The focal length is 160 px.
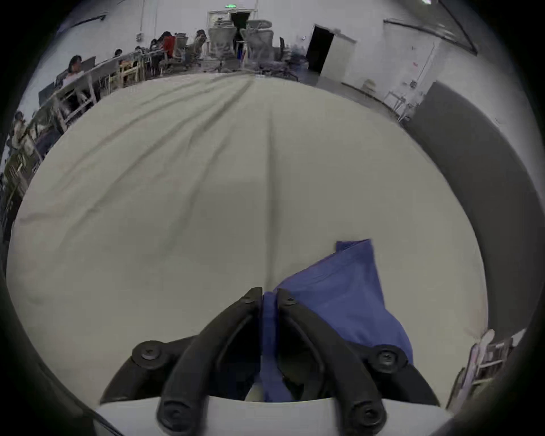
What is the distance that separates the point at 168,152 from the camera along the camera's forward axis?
0.20m

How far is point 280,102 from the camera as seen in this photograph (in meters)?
0.38

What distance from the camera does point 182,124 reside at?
0.25 meters

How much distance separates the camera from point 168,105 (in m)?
0.29

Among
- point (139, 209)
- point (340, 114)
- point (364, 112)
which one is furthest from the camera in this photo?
point (364, 112)

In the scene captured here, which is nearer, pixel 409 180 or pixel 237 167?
pixel 237 167

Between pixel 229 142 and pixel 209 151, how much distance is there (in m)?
0.04

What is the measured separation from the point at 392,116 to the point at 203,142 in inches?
265.33

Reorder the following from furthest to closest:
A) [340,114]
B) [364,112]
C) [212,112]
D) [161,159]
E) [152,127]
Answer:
[364,112]
[340,114]
[212,112]
[152,127]
[161,159]

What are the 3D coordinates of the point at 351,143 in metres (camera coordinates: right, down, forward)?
(0.189, -0.180, 0.331)

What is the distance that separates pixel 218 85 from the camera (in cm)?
39.7

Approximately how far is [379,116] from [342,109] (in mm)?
417

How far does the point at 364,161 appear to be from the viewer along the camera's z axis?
0.30 meters

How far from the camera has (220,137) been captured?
239 mm

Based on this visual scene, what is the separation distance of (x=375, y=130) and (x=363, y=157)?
1.029 ft

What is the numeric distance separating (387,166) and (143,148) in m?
0.52

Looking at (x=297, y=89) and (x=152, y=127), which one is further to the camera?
(x=297, y=89)

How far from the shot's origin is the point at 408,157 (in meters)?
0.43

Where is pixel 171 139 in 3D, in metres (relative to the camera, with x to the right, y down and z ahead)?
(-0.172, -0.136, 0.219)

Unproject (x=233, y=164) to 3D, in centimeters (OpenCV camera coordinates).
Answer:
(-5.4, -7.6, 21.3)

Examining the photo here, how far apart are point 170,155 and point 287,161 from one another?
18.1 centimetres

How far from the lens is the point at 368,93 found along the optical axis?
462.2 cm

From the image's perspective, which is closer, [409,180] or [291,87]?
[409,180]
